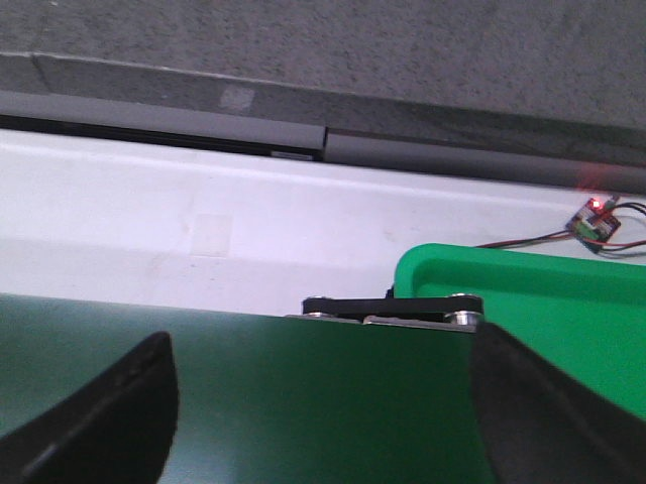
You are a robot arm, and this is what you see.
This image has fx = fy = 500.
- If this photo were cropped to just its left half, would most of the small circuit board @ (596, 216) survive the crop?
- No
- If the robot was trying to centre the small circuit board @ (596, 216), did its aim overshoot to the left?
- Yes
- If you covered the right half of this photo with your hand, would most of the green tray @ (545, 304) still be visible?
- No
